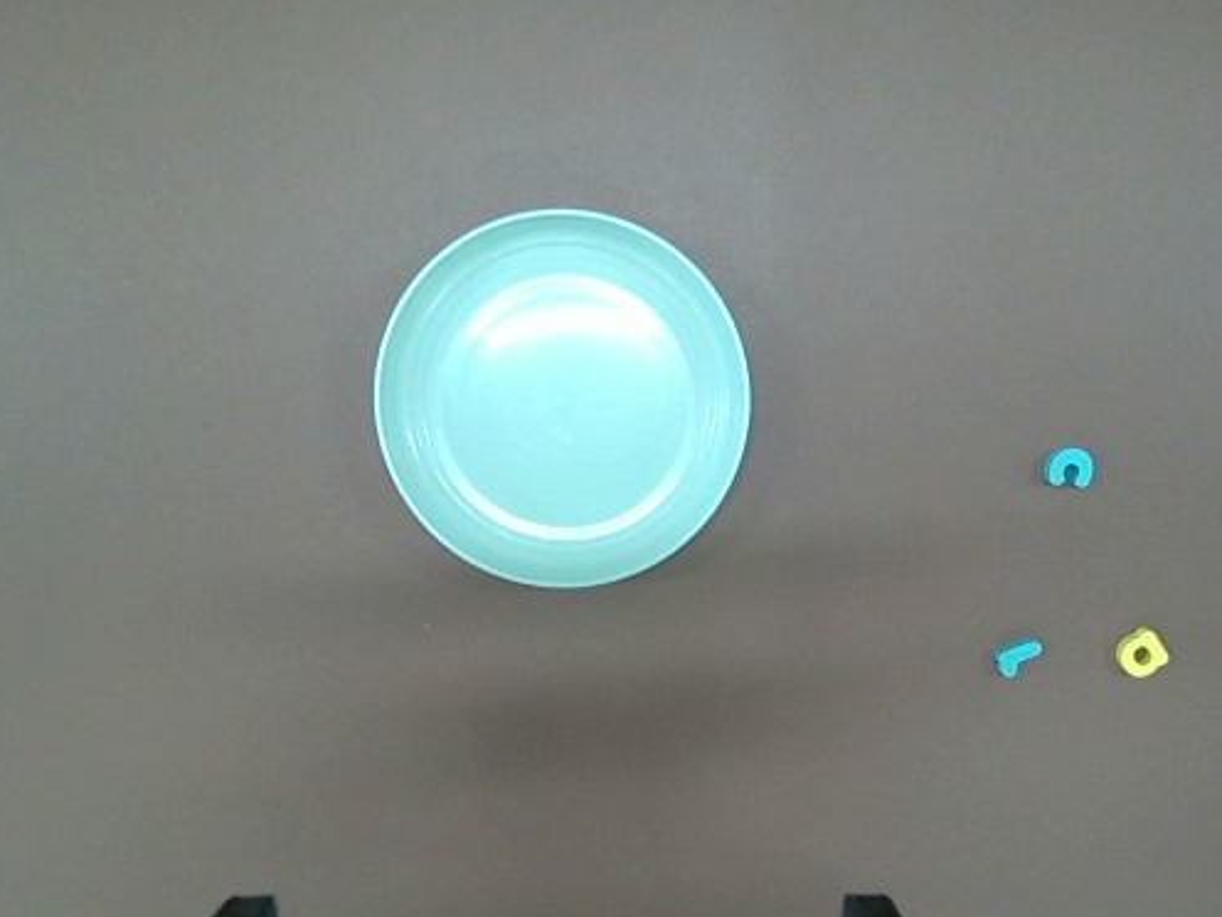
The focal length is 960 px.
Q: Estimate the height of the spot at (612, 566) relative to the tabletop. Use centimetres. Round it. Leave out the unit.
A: 2
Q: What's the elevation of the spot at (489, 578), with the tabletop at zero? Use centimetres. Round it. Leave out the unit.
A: 0
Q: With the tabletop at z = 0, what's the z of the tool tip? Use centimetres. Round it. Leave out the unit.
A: 38
